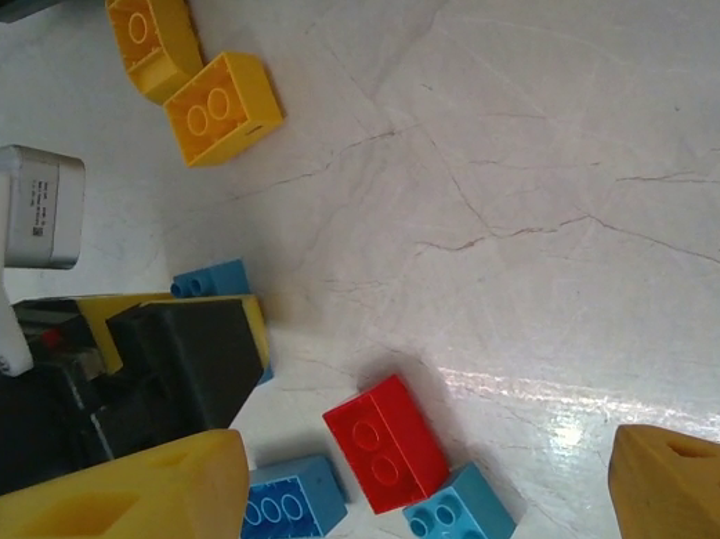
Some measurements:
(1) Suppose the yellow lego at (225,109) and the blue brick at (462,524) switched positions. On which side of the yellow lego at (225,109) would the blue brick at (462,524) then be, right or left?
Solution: left
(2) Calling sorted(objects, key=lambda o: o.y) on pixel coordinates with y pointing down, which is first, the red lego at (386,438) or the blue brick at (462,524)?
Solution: the red lego
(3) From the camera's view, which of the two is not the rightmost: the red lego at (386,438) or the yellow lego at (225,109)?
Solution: the yellow lego
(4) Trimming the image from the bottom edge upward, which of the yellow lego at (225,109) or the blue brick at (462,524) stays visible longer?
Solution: the yellow lego
